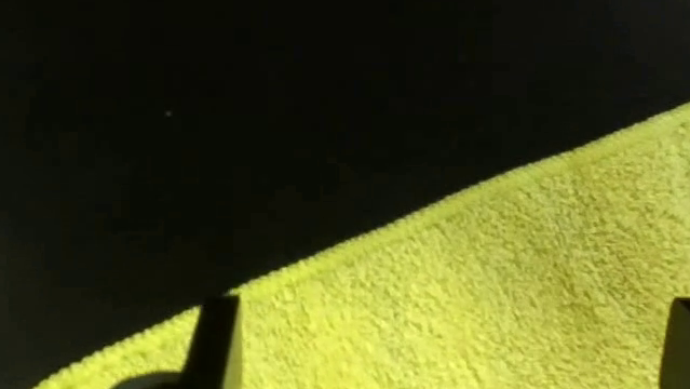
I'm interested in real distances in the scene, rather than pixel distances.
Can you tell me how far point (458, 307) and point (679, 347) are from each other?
0.09 metres

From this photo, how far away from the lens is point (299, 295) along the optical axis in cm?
23.3

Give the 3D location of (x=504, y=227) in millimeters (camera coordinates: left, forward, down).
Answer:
(-50, 250, 10)

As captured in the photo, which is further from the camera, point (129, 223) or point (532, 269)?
point (532, 269)

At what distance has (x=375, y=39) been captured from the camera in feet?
0.78

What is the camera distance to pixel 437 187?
0.802ft

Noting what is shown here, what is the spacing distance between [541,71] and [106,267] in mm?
145

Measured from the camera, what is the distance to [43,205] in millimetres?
214

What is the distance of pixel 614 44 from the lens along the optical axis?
0.26 metres

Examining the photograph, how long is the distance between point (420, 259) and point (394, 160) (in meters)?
0.03

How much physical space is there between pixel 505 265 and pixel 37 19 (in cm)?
15.5

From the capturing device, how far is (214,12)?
225 millimetres

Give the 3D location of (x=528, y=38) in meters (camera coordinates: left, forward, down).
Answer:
(-0.057, 0.251, -0.049)

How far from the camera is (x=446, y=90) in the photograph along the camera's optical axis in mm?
244

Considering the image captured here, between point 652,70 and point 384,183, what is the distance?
9.8cm

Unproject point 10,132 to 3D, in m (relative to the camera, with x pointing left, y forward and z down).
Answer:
(0.091, 0.211, -0.017)

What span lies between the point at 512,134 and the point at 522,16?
37mm

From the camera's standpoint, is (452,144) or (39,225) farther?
(452,144)

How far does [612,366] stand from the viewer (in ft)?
0.85

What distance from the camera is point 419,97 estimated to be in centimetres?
24.2
